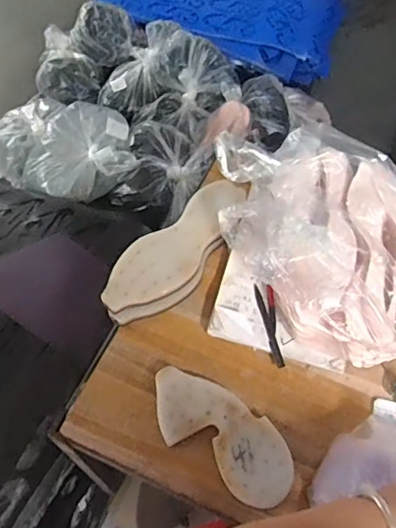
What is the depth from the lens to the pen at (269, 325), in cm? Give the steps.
Edges: (264, 286), (277, 367)
Actual size parallel to the image plane ≈ 12.2 cm
Size in the image = sqrt((277 - 264)^2 + (367 - 286)^2) = 82 px
Focal length ≈ 520 px
Depth = focal length * actual size / size in the image = 520 * 12.2 / 82 = 77.4 cm
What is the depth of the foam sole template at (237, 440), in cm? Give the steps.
Edges: (154, 379), (292, 486)
Actual size parallel to the image plane ≈ 22.9 cm
Size in the image = sqrt((292 - 154)^2 + (486 - 379)^2) = 175 px
Depth = focal length * actual size / size in the image = 520 * 22.9 / 175 = 68.0 cm
